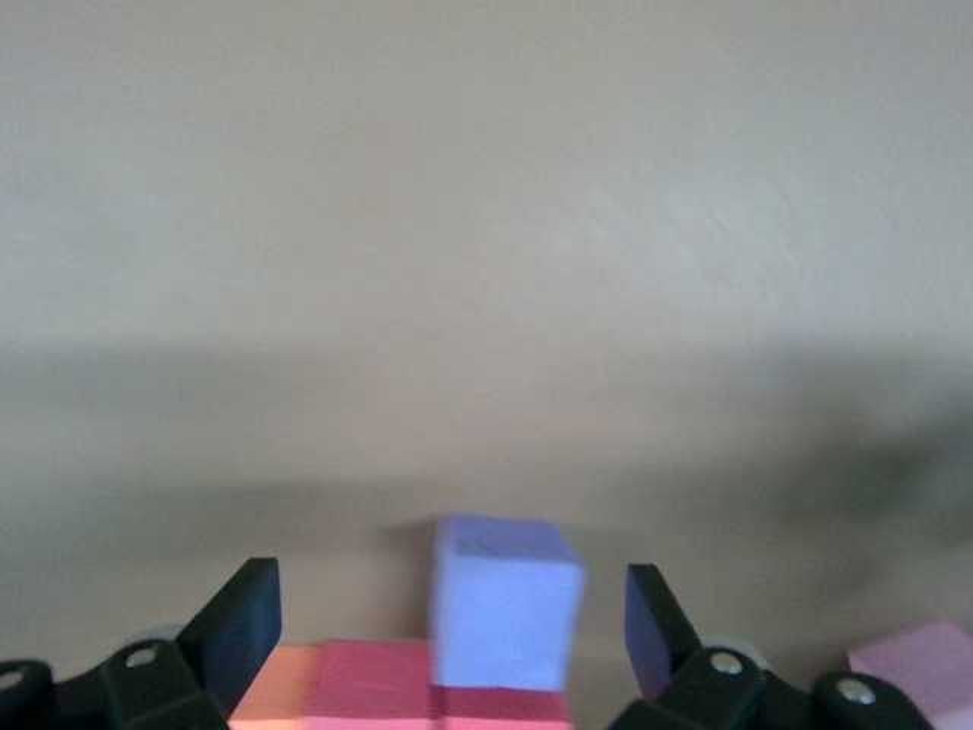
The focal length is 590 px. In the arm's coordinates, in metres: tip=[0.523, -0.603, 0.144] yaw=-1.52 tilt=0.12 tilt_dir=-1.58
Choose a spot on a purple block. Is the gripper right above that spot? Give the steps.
Purple block: at (928, 660)
Going straight down, the gripper lands at: (437, 462)
Offset right in the picture ≈ 0.283 m
Offset up in the picture ≈ -0.130 m
Picture right, in the arm's axes = (cos(yaw), sin(yaw)) = (cos(-1.52), sin(-1.52)) = (0.051, -0.999)
Picture up, in the arm's axes = (-sin(yaw), cos(yaw)) = (0.999, 0.051)
Move = offset right · picture right + offset up · picture up = 0.283 · (0.051, -0.999) + (-0.130) · (0.999, 0.051) = (-0.115, -0.289) m
New position = tip + move = (0.523, -0.603) + (-0.115, -0.289) = (0.408, -0.892) m
Distance to move = √((-0.115)² + (-0.289)²) = 0.311 m
Lined up (within 0.02 m)? 0.311 ≥ 0.02, so no
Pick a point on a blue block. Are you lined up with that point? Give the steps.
Blue block: at (508, 581)
Going straight down, the gripper lands at: (437, 462)
Offset right in the picture ≈ 0.027 m
Offset up in the picture ≈ -0.036 m
Picture right, in the arm's axes = (cos(yaw), sin(yaw)) = (cos(-1.52), sin(-1.52)) = (0.051, -0.999)
Picture up, in the arm's axes = (-sin(yaw), cos(yaw)) = (0.999, 0.051)
Move = offset right · picture right + offset up · picture up = 0.027 · (0.051, -0.999) + (-0.036) · (0.999, 0.051) = (-0.035, -0.029) m
New position = tip + move = (0.523, -0.603) + (-0.035, -0.029) = (0.488, -0.632) m
Distance to move = √((-0.035)² + (-0.029)²) = 0.045 m
Lined up (within 0.02 m)? 0.045 ≥ 0.02, so no
